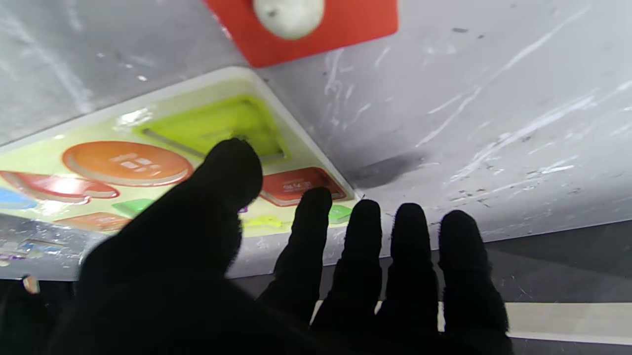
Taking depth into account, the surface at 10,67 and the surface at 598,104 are 20 centimeters apart.
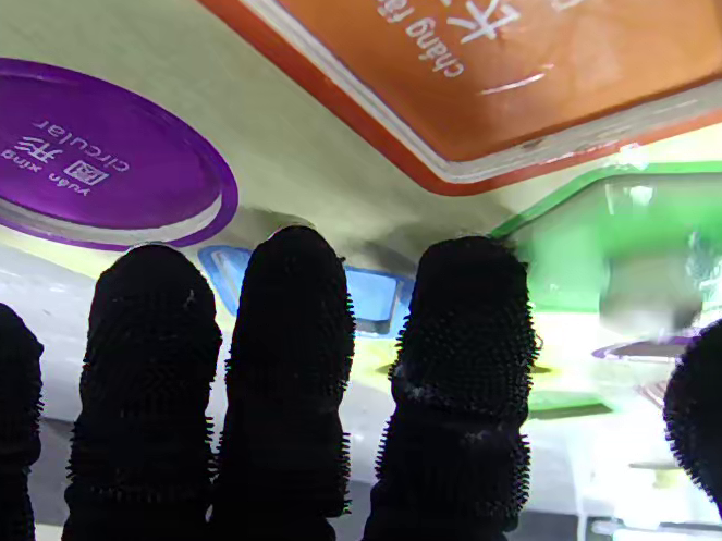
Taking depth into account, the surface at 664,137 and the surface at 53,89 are 7 centimeters apart.
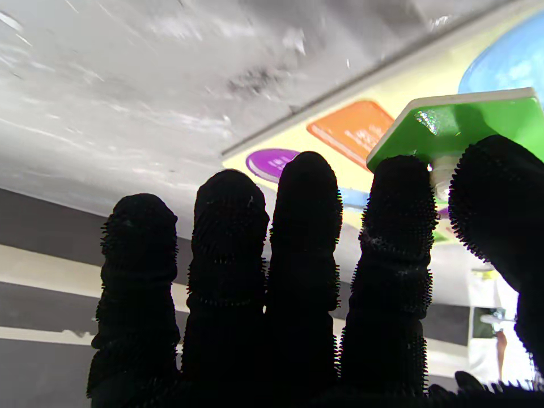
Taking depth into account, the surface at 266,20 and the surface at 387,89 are 5 centimeters apart.
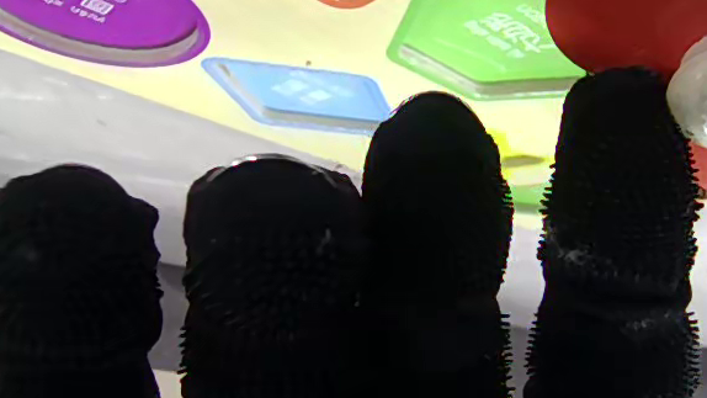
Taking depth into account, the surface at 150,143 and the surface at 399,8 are 13 centimeters apart.
